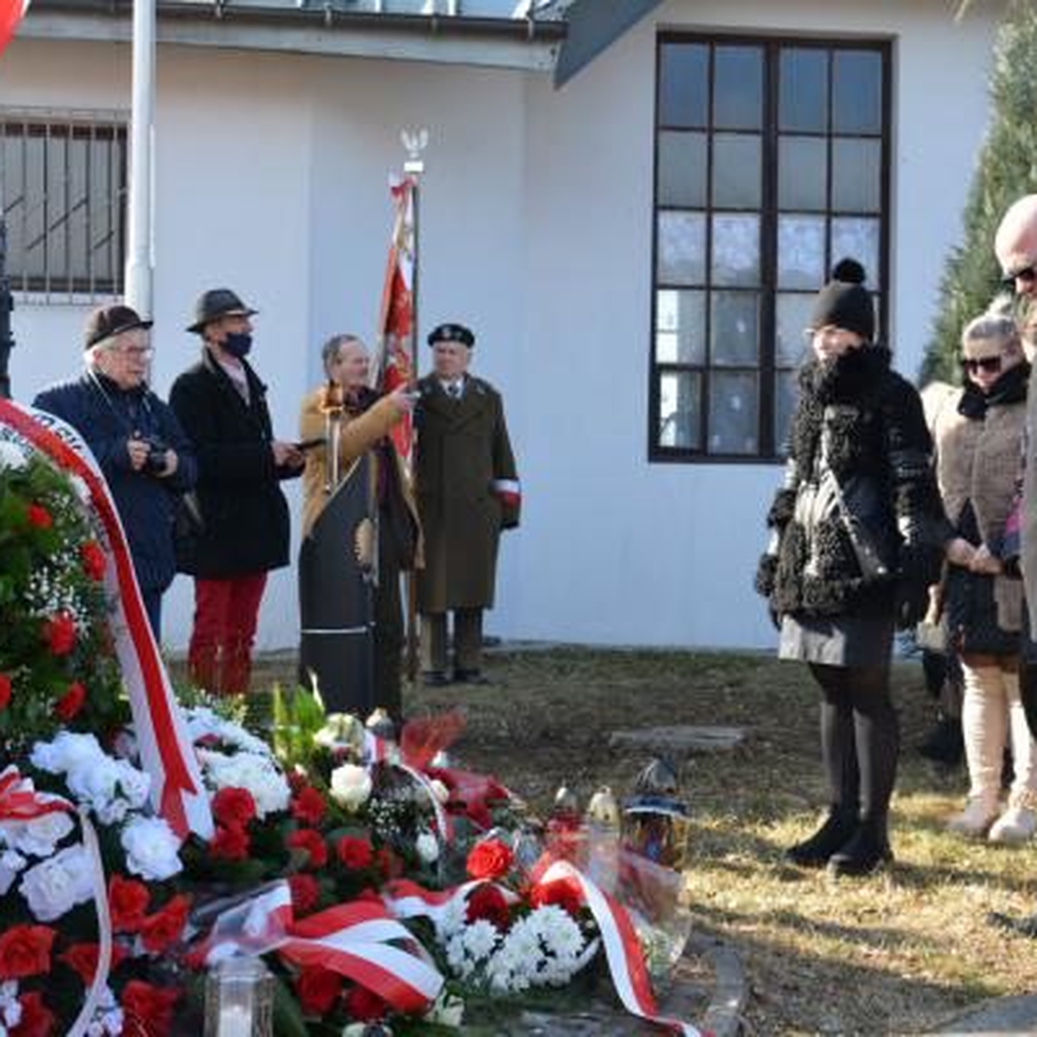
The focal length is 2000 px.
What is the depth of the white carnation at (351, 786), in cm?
508.2
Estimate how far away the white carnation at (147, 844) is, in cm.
408.2
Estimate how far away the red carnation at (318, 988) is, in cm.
407.2
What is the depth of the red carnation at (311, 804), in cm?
483.2
